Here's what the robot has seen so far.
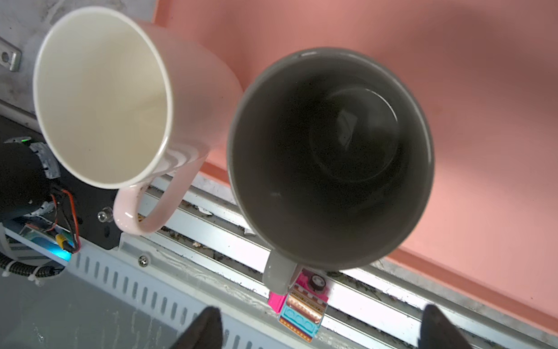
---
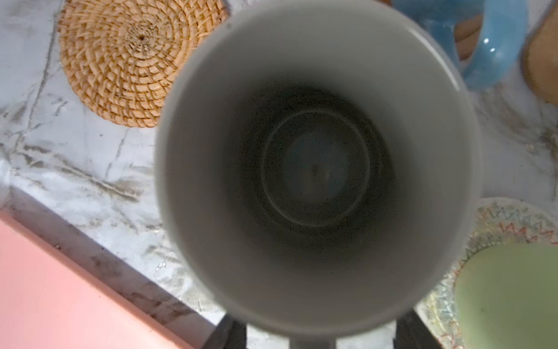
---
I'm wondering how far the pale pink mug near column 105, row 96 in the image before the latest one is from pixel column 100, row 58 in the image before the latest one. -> 2.4 cm
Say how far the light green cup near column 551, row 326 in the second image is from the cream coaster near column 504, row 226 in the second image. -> 9.1 cm
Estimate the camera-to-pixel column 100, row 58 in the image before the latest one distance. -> 17.9 cm
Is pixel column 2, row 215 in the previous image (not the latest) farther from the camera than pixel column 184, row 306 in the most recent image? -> yep
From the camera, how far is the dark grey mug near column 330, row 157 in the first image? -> 22.4 cm
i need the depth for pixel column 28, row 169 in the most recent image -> 21.4 cm
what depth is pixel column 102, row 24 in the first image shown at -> 15.7 cm
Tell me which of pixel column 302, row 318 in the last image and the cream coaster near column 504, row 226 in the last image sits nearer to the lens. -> pixel column 302, row 318 in the last image
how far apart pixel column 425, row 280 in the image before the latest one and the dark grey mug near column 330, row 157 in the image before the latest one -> 11.2 cm
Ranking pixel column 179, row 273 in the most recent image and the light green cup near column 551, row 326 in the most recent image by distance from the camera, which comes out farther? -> pixel column 179, row 273 in the most recent image
